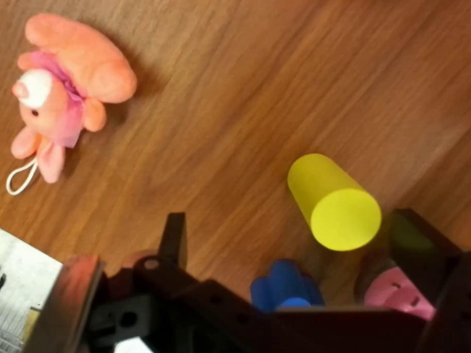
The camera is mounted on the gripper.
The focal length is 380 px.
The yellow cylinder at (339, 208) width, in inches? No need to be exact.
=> I'd estimate 1 in.
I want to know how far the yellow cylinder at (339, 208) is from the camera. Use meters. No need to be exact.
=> That's 0.15 m.
